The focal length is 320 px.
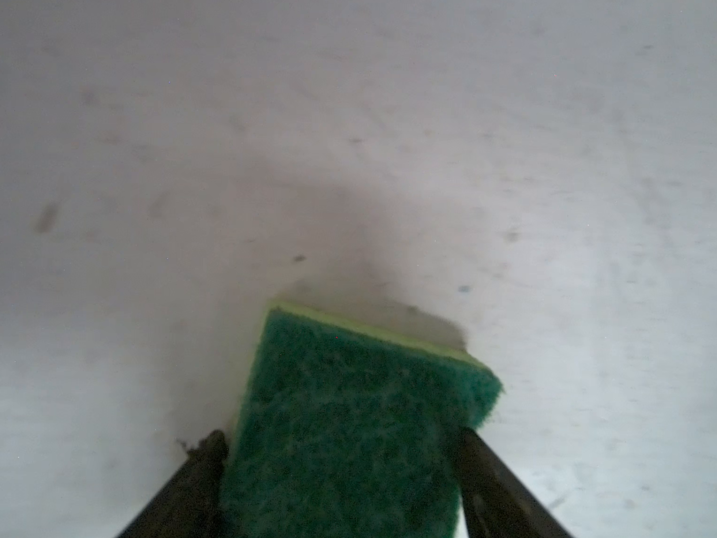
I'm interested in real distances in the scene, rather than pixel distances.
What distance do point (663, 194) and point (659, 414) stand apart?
0.079 metres

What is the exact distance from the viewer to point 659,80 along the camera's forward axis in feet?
0.375

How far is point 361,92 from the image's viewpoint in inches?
3.66

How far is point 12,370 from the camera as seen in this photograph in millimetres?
81

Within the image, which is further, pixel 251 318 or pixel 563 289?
pixel 563 289

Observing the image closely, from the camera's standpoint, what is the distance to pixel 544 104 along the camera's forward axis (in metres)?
0.106

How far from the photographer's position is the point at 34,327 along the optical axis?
0.081 meters

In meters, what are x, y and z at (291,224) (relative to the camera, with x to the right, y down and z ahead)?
(-0.020, -0.012, 0.093)

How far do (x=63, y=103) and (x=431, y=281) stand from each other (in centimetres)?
11.3

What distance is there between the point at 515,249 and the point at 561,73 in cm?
5.5

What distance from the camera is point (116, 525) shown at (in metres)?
0.092

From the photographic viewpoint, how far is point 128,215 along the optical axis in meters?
0.083

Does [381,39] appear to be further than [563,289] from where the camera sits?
No

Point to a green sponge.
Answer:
(354, 416)

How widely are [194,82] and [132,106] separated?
17 mm

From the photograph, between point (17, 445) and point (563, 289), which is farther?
point (563, 289)

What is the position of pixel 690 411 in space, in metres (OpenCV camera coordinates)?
(0.131, 0.053, 0.134)

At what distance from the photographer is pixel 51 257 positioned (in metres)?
0.080
